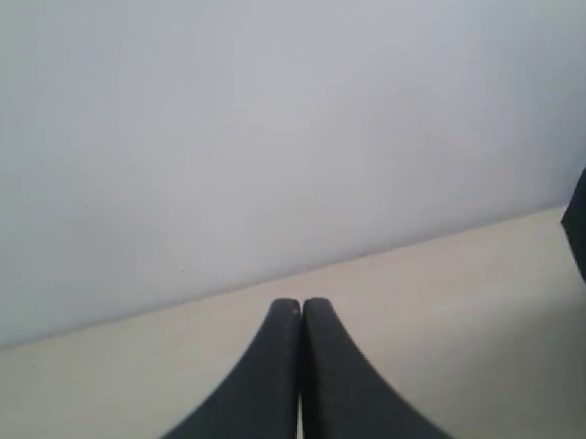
Q1. Which one is less deep in the scene, the spot at (268,205) or the table at (464,297)? Use a full sentence.
A1. Between the spot at (268,205) and the table at (464,297), the one closer to the camera is the table at (464,297).

Q2. whats closer to the camera the spot at (276,312) or the spot at (168,33)
Use a full sentence.
A2. Depth-wise, of the spot at (276,312) and the spot at (168,33), the nearer is the spot at (276,312).

Q3. Give the depth of the spot at (374,200) relative to the camera. Use cm. A rough figure will do. Use a full sentence.
A3. The spot at (374,200) lies at roughly 71 cm from the camera.

Q4. Tell me the distance between the camera and the spot at (537,205). Use cm. A rough figure will do. Use a full sentence.
A4. In this image, the depth of the spot at (537,205) is roughly 74 cm.

Q5. If you stretched a string from the table at (464,297) straight to the spot at (258,145), how long would it be in cm? A rough figure will do. Use a full sentence.
A5. As the crow flies, the table at (464,297) to the spot at (258,145) is 31 cm.

Q6. Find the depth of the spot at (258,145). Use cm. A rough figure will do. Use a full sentence.
A6. The picture puts the spot at (258,145) at a depth of 66 cm.

Q7. What is the depth value of the spot at (70,150) in cm? A rough figure will do. Use a full sentence.
A7. The spot at (70,150) sits 64 cm from the camera.

Q8. The spot at (276,312) is how far from the spot at (268,205) in cm? A rough figure will do. Use a full sentence.
A8. A string stretched from the spot at (268,205) to the spot at (276,312) would measure 59 cm.

